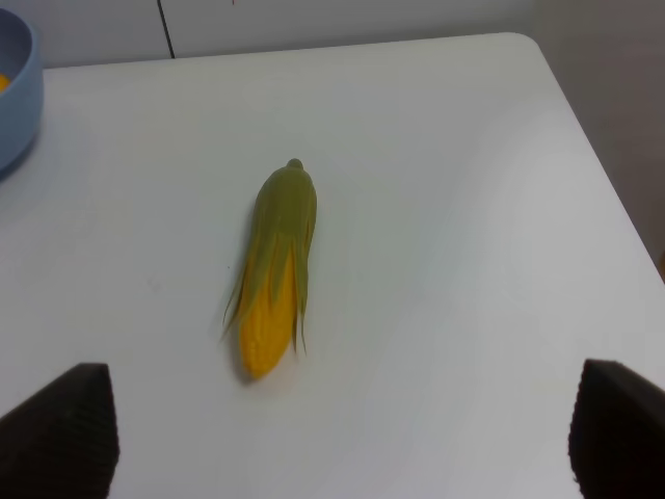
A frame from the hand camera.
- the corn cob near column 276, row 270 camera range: 44.5 cm.
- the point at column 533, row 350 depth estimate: 44.7 cm.
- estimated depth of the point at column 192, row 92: 64.9 cm.
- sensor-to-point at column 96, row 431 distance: 10.9 cm.
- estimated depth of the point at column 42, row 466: 9.0 cm.
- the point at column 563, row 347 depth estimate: 44.9 cm.
